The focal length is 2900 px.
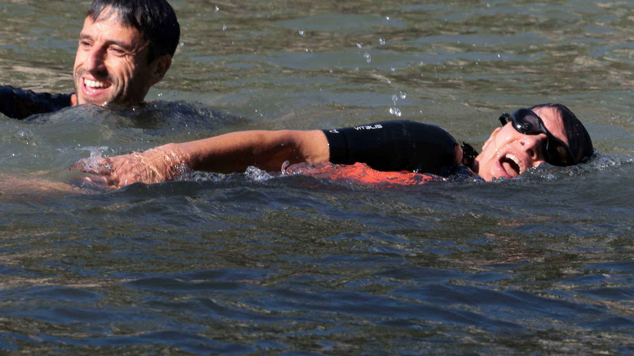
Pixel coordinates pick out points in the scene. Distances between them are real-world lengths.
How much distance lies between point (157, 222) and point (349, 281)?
4.70 ft

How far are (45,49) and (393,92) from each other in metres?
3.07

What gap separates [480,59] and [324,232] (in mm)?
9311

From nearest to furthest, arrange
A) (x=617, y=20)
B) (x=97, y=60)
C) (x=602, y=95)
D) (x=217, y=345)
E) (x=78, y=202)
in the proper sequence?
1. (x=217, y=345)
2. (x=78, y=202)
3. (x=97, y=60)
4. (x=602, y=95)
5. (x=617, y=20)

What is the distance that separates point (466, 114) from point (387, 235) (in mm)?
6053

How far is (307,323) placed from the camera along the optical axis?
33.9 feet

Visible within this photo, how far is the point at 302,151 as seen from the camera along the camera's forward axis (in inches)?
524

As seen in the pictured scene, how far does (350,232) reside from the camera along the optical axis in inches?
502

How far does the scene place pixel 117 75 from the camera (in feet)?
51.1

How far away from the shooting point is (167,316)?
1021cm

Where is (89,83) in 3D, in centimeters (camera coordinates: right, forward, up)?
(-123, 1565, 51)

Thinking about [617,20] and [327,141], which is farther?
[617,20]

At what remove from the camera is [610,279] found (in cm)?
1187

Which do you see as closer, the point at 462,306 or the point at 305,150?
the point at 462,306

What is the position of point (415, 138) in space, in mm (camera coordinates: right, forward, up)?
(470, 13919, 189)

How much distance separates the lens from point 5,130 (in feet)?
48.8

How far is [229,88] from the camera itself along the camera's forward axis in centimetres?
1995

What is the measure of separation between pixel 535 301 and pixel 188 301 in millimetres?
1438

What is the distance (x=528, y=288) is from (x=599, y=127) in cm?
697

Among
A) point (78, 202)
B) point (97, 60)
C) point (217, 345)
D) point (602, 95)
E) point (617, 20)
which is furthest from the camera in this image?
point (617, 20)

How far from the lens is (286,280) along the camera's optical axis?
36.9 ft

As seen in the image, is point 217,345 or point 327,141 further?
point 327,141

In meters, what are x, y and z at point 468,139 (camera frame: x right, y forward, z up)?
(0.93, 17.88, 0.24)
